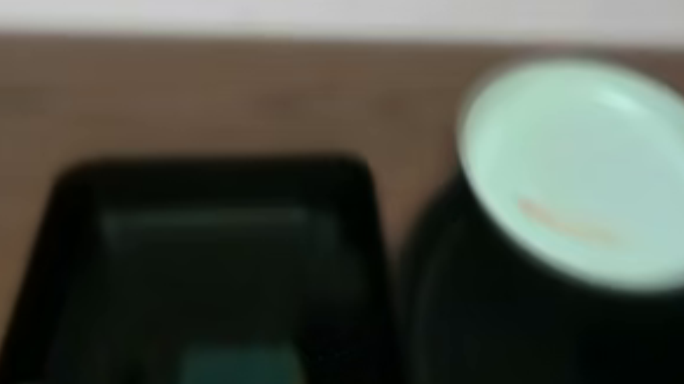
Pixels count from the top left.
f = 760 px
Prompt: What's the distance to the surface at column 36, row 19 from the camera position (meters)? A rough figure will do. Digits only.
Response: 0.64

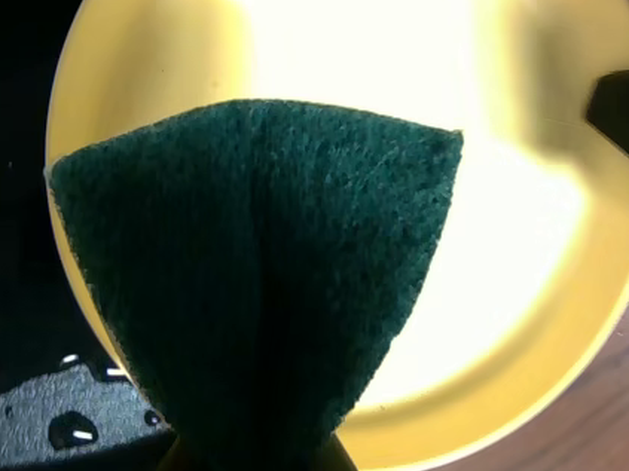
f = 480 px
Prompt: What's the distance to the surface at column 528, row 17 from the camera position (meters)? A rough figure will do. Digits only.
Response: 0.20

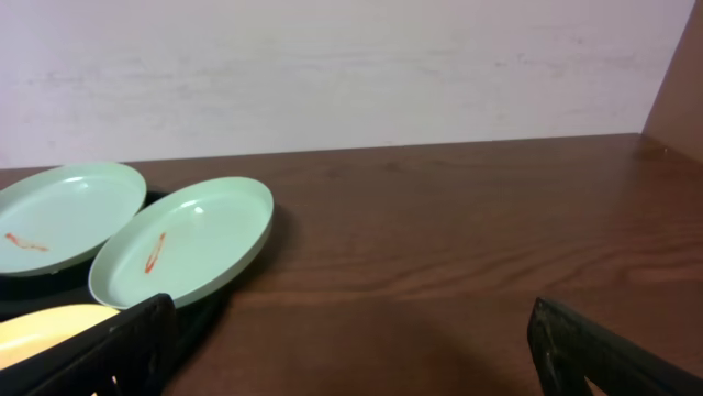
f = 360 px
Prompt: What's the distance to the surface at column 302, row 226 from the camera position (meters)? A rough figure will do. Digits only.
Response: 0.43

